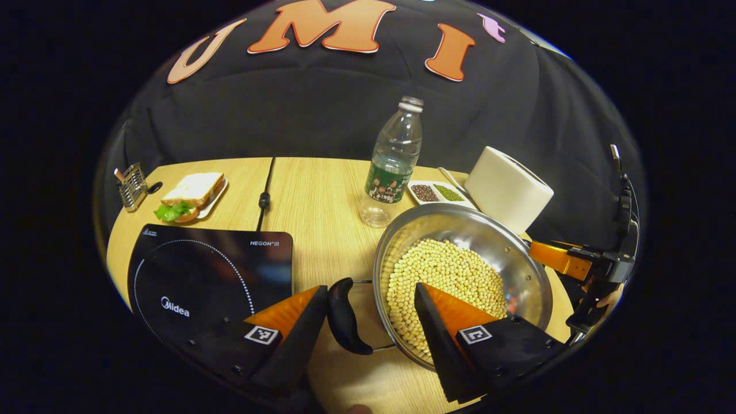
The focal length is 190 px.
[INFO] less depth (the point at (448, 98) vs the point at (382, 215)): the point at (382, 215)
[INFO] lens-to-point at (240, 181) distance: 33.0 centimetres
[INFO] the point at (262, 204) depth value: 26.4 centimetres
[INFO] estimated depth of the point at (353, 118): 44.9 centimetres
[INFO] nearest pick (the point at (413, 306), the point at (307, 121)): the point at (413, 306)
[INFO] the point at (382, 215) distance from the point at (307, 121): 37.0 centimetres
